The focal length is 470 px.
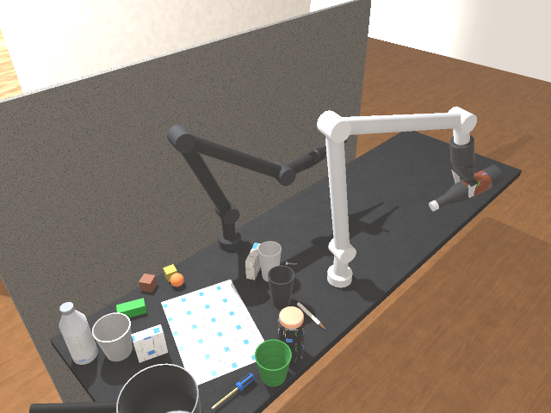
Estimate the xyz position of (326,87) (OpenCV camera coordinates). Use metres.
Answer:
(0.226, -0.527, 2.083)

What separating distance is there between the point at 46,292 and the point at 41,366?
0.735 meters

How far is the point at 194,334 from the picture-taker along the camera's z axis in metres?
1.243

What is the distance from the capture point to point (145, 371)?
1.052 metres

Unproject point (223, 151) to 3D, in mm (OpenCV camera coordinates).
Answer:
(-142, -149, 1289)

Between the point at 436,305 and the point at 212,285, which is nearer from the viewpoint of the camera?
the point at 212,285

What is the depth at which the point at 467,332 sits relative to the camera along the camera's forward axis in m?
2.153

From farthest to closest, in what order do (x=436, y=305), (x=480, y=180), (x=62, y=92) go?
1. (x=436, y=305)
2. (x=480, y=180)
3. (x=62, y=92)

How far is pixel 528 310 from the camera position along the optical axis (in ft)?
7.401

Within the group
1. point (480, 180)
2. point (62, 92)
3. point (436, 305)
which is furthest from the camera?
point (436, 305)

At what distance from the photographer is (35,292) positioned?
146.9 centimetres

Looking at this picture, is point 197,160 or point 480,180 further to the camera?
point 480,180

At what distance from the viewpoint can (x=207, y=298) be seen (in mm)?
1344

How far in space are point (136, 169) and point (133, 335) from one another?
604mm

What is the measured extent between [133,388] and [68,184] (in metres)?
0.656

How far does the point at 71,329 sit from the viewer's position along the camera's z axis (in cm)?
109.9

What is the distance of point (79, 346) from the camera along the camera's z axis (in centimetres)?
113.3

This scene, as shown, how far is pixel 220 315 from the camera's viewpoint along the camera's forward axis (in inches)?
50.96

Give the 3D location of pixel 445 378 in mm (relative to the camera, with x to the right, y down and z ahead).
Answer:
(709, 716, 1965)

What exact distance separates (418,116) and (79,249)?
110.6 cm

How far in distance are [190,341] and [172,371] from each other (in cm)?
15.9

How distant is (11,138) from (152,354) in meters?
0.667
